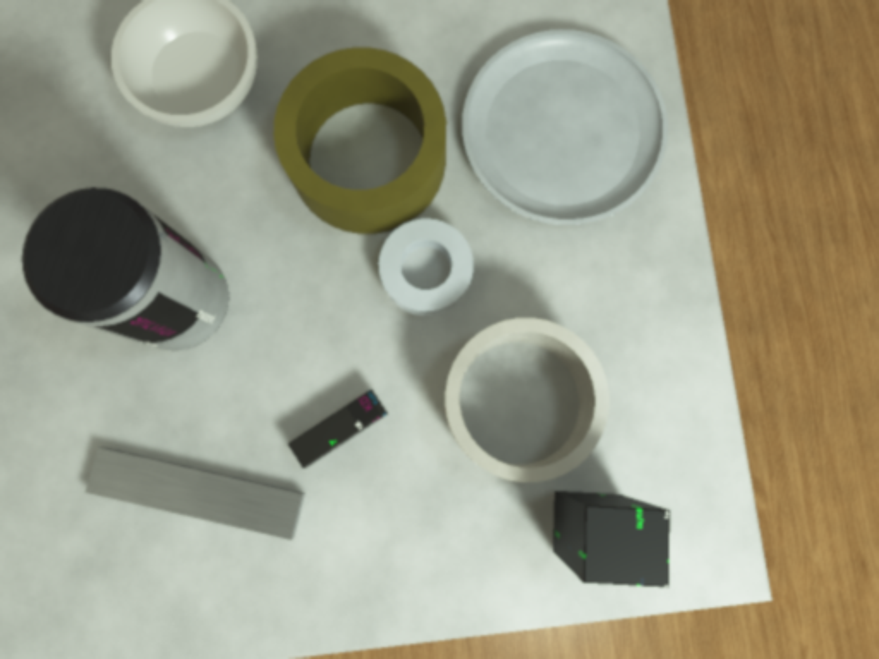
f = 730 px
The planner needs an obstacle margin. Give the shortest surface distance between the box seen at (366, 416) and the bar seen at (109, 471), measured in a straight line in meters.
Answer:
Roughly 0.015 meters.
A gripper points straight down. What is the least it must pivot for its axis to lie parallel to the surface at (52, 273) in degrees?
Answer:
Roughly 90 deg.
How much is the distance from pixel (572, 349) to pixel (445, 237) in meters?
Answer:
Roughly 0.106 meters.
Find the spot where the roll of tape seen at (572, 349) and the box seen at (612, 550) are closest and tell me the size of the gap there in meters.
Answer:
Roughly 0.012 meters.
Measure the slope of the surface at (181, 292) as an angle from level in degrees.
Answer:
Roughly 90 deg.
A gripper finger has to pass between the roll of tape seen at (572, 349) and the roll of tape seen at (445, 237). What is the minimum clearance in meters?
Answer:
Roughly 0.027 meters.
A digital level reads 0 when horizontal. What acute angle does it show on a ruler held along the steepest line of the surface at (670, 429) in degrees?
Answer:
Roughly 0 deg.
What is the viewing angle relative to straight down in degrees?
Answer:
Roughly 8 deg.
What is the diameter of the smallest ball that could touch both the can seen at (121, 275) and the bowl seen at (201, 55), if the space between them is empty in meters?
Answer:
Roughly 0.072 meters.
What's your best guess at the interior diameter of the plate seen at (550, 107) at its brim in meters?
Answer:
Roughly 0.126 meters.
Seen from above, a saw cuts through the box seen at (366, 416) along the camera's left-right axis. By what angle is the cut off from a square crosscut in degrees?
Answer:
Roughly 57 deg.
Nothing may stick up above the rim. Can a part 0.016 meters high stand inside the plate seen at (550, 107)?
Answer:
No.
